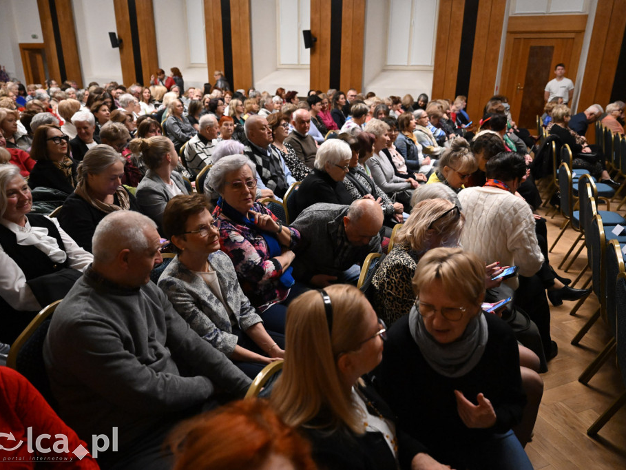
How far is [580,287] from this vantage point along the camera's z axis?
3.83 metres

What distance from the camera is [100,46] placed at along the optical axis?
53.3 feet

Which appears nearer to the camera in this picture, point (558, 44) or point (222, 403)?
point (222, 403)

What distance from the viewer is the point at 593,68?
928 centimetres

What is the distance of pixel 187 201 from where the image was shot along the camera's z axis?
1908 mm

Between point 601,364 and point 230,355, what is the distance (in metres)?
2.25

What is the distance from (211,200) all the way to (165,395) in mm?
1742

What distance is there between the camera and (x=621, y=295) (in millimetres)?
2003

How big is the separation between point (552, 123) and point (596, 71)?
470cm

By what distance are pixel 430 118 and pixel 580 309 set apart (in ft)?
14.9

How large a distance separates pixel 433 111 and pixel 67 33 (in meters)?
14.9

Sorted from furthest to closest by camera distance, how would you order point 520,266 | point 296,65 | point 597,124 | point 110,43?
point 110,43 > point 296,65 > point 597,124 > point 520,266

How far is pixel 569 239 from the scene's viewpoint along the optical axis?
491 cm

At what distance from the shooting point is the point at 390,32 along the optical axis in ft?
38.4

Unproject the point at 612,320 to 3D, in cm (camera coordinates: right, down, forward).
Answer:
(166, 48, 238)

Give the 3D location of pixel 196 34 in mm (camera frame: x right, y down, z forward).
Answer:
(-3867, -6661, 14744)

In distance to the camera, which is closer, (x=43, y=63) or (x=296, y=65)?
(x=296, y=65)

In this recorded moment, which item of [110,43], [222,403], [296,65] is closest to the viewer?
[222,403]

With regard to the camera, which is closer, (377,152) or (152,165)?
(152,165)

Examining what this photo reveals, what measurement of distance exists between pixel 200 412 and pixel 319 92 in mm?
9236

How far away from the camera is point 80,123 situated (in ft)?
14.4

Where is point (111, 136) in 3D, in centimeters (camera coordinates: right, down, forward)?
(-184, -90, 407)

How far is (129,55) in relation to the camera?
15.4 meters
